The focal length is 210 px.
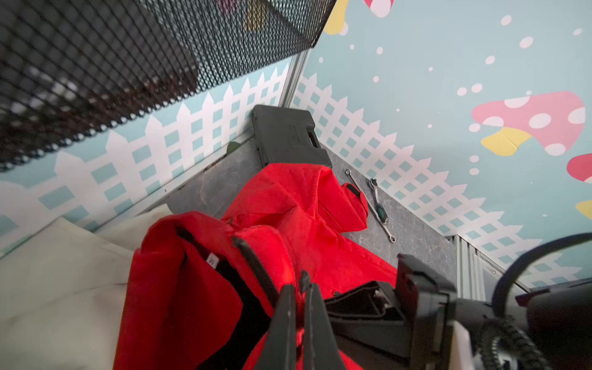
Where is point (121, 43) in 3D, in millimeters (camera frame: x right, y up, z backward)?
(-87, 62, -101)

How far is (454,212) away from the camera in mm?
654

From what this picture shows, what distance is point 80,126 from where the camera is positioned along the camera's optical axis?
0.105m

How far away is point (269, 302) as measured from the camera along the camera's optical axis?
0.128 metres

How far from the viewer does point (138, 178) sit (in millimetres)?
402

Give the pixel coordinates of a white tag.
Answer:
[212,260]

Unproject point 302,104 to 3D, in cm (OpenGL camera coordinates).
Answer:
(1.5, 25.0, -73.5)

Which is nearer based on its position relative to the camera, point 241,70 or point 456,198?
point 241,70

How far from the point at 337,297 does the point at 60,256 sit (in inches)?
14.67

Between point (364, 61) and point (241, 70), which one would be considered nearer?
point (241, 70)

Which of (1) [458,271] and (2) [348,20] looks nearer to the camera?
(2) [348,20]

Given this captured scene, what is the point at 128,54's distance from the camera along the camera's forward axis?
4.16 inches

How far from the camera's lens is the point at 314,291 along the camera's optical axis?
85mm

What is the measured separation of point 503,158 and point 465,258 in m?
0.311

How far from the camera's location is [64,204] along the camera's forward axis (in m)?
0.307

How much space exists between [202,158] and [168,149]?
120 mm

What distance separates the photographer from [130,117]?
12.9cm

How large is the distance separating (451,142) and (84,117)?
693mm
